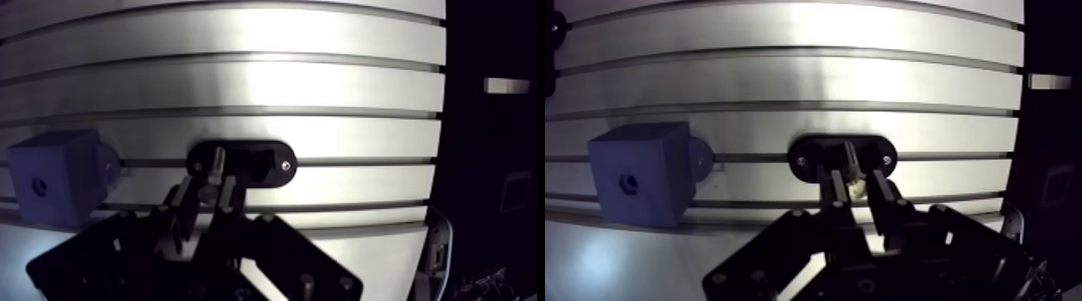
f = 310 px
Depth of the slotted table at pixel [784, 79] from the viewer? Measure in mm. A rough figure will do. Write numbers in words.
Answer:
Two hundred seventy-one millimetres
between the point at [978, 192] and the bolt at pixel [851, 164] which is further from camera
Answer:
The point at [978, 192]
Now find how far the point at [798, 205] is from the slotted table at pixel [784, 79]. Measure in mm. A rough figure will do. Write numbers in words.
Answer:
One hundred twenty-seven millimetres
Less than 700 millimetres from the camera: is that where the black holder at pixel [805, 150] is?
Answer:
Yes
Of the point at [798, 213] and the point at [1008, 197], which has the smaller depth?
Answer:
The point at [798, 213]
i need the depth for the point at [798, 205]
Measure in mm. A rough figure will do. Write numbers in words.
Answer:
Three hundred twelve millimetres
